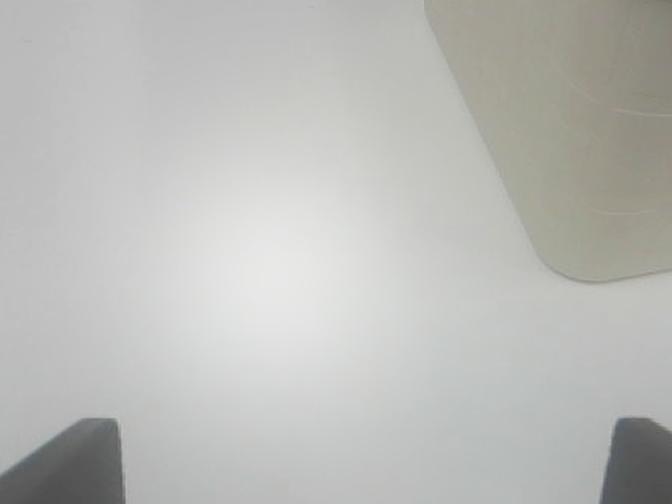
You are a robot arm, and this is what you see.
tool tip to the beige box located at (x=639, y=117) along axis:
238 millimeters
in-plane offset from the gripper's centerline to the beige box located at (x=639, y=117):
right 127 millimeters and up 16 millimeters
